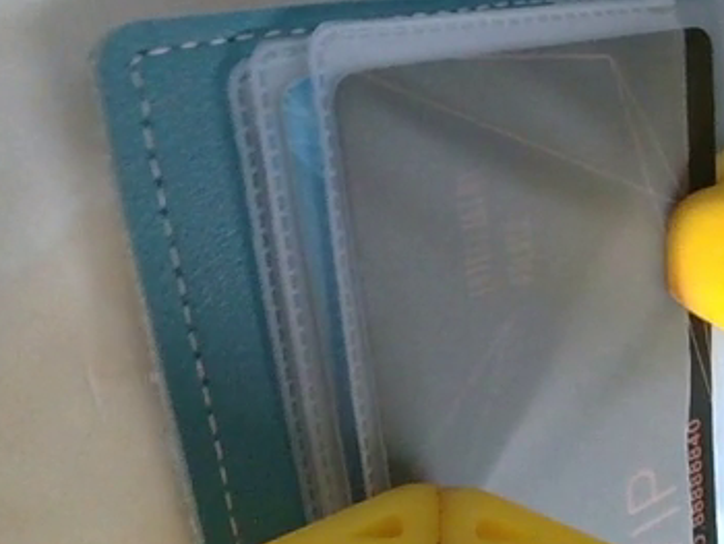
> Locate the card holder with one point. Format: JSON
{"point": [187, 269]}
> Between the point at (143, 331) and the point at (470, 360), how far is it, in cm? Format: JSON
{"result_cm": 3.7}
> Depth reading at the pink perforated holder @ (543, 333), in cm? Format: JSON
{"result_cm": null}
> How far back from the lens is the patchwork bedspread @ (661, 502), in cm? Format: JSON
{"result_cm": null}
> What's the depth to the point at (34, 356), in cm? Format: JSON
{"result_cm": 8.2}
